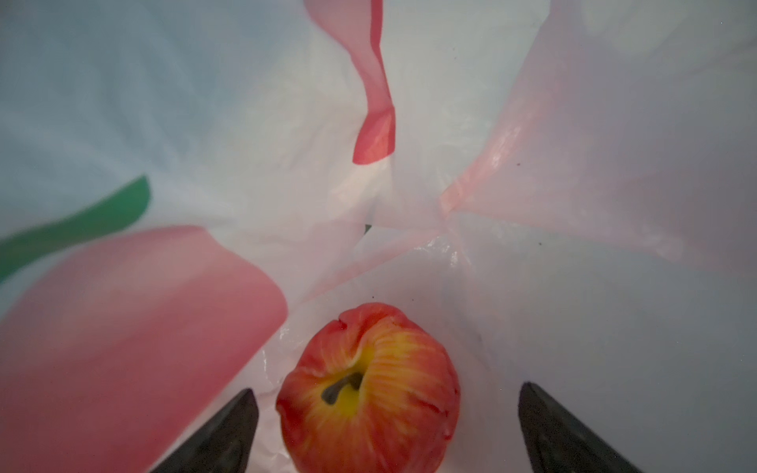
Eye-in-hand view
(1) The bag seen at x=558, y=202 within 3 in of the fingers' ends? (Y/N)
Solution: N
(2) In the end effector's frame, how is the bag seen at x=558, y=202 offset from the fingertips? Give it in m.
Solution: right by 0.104 m, up by 0.039 m, forward by 0.089 m
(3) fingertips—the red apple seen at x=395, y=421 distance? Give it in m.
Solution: 0.008 m
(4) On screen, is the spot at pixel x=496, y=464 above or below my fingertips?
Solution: below
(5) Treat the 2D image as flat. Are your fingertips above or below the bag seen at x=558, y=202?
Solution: below
